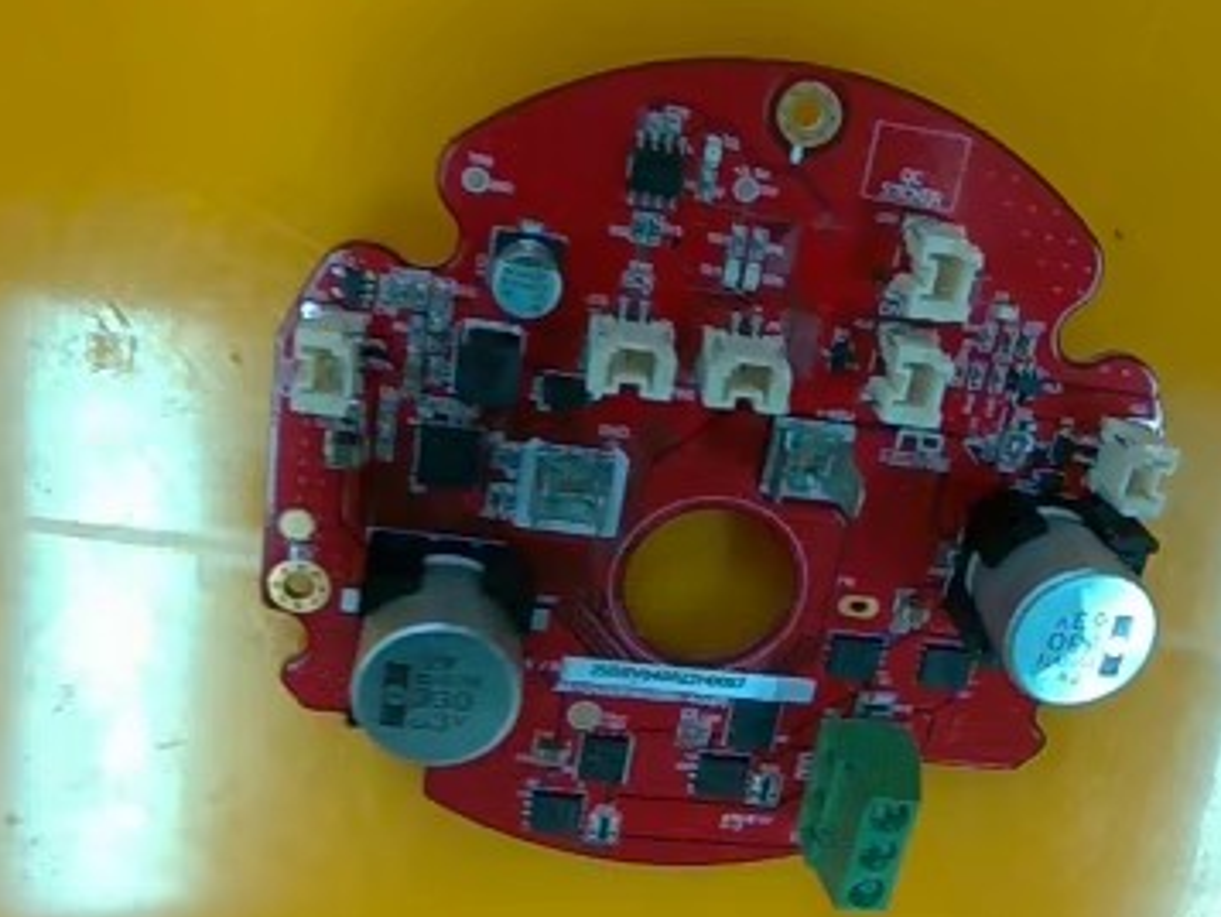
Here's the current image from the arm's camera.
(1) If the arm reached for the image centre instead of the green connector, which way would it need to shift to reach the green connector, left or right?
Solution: right
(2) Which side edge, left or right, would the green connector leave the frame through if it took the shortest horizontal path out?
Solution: right
